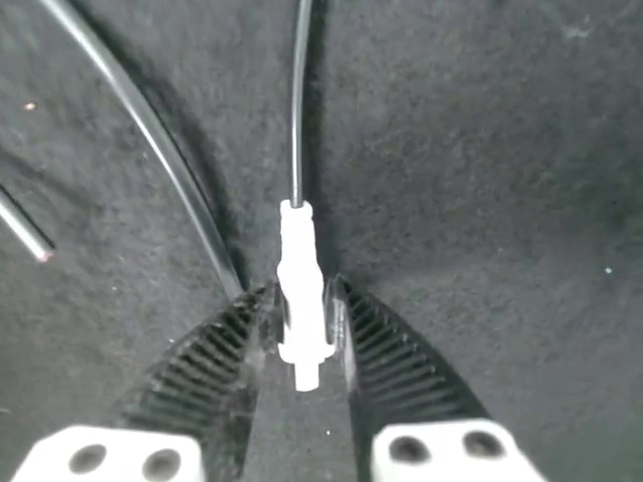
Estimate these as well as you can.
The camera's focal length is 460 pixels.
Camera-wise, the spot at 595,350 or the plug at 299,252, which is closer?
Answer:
plug at 299,252
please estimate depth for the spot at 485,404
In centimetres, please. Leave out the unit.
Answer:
15.0
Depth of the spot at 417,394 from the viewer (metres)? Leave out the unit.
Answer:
0.089
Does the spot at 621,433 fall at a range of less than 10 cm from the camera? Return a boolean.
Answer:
false
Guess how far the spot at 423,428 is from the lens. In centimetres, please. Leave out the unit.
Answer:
7.8
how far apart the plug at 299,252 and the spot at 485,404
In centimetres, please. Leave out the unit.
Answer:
8.8
